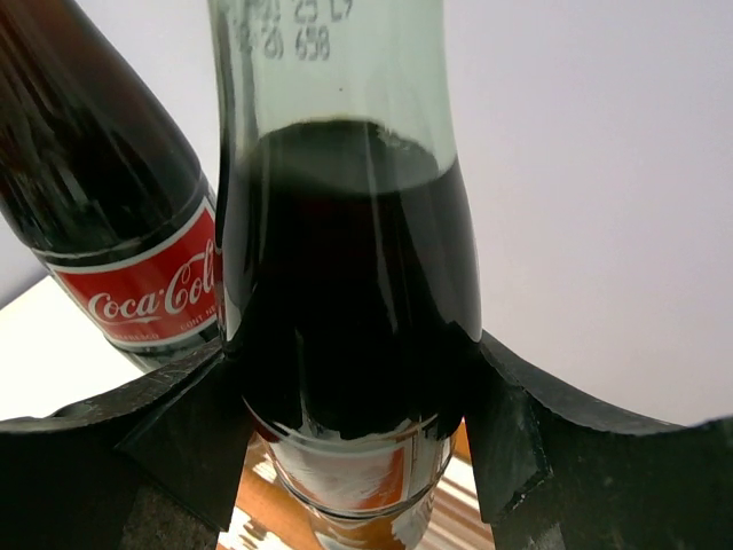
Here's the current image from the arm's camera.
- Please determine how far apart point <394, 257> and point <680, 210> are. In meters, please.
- That's roughly 0.274 meters.
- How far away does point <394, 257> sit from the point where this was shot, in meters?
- Roughly 0.078 meters from the viewpoint.
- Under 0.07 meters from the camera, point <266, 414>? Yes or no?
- no
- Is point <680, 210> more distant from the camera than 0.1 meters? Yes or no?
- yes
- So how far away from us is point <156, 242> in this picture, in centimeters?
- Approximately 14.1 centimeters.
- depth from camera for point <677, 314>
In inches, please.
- 12.9 inches or so.
